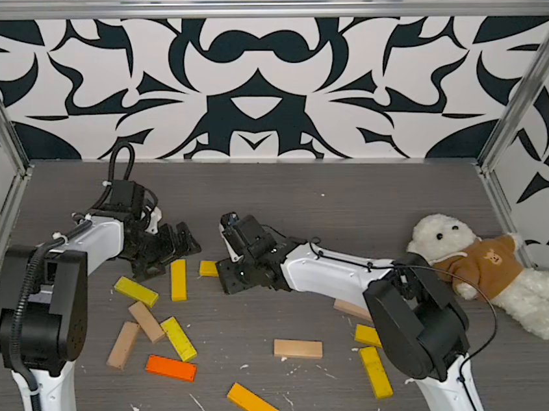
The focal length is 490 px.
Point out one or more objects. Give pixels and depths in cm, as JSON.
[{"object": "amber orange block", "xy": [255, 406], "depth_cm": 85.3}, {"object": "natural wood block", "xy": [282, 347], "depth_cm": 91.8}, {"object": "yellow block right long", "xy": [381, 386], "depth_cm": 87.2}, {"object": "red orange block", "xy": [157, 364], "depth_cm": 90.0}, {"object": "white teddy bear brown shirt", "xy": [536, 300], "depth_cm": 90.6}, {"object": "natural wood block", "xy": [119, 355], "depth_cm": 90.6}]
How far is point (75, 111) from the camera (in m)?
1.142
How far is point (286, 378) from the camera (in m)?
0.895
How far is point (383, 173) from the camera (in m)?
1.255
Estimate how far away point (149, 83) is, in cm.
109.7
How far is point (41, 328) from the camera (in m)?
0.544
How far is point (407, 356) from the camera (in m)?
0.572
